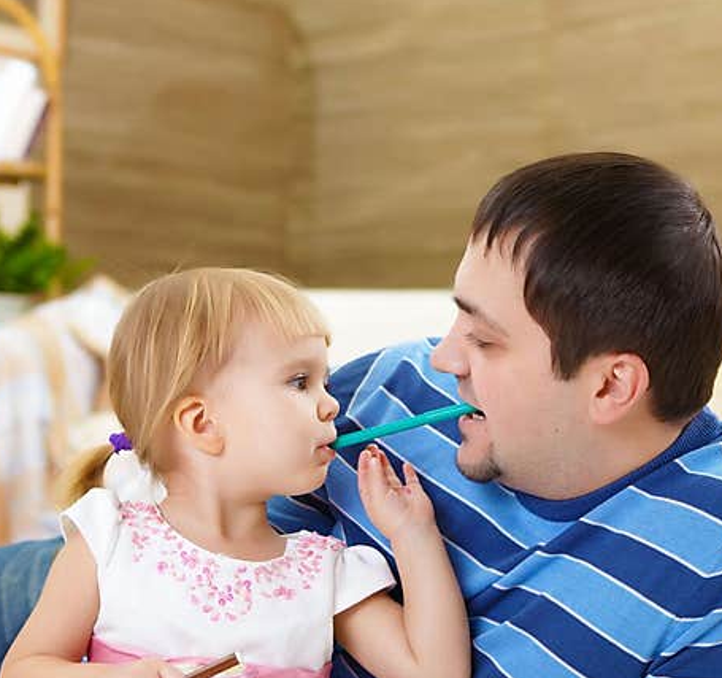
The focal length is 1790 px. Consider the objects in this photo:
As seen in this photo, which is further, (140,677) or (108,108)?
(108,108)

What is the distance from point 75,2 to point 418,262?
4.50 ft

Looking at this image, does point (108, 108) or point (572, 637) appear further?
point (108, 108)

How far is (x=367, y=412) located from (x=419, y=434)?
6 cm

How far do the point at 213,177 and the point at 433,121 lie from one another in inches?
29.7

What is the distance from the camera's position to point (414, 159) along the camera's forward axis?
598 centimetres

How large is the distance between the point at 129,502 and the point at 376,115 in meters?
4.76

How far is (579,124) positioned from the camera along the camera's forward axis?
5572mm

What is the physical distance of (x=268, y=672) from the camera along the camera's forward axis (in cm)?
137

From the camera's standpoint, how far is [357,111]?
20.2ft

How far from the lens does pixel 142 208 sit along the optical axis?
5.74 meters

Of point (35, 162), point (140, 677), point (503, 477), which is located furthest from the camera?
point (35, 162)

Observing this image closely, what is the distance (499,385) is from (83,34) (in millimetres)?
4422

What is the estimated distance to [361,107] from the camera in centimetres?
614

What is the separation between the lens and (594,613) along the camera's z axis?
139 cm

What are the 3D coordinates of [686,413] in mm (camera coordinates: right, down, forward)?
(258, 59, 1424)

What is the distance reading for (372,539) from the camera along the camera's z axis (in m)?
1.52

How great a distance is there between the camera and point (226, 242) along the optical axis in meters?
6.05

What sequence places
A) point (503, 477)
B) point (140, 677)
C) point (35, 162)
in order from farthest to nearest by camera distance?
1. point (35, 162)
2. point (503, 477)
3. point (140, 677)

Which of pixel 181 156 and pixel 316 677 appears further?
pixel 181 156

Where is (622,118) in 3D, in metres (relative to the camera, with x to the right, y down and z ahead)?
(0.79, -0.66, 5.48)

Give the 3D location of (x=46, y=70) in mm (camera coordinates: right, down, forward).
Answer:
(-855, -728, 4909)
